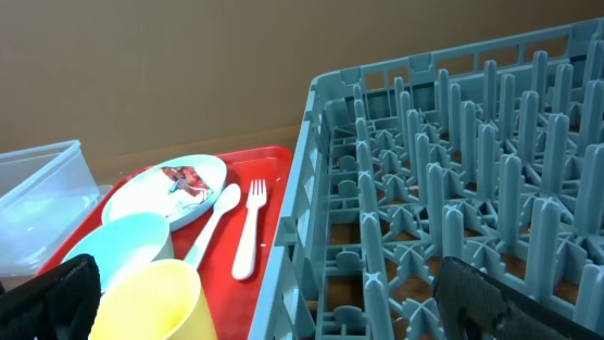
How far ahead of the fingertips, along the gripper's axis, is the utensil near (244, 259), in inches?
7.9 in.
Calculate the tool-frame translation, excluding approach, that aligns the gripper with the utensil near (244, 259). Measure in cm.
2.4 cm to the left / 18.2 cm down.
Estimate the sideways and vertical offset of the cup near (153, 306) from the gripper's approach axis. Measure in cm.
8.9 cm to the left / 15.8 cm down.
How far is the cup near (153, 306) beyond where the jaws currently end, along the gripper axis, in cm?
12.2 cm.
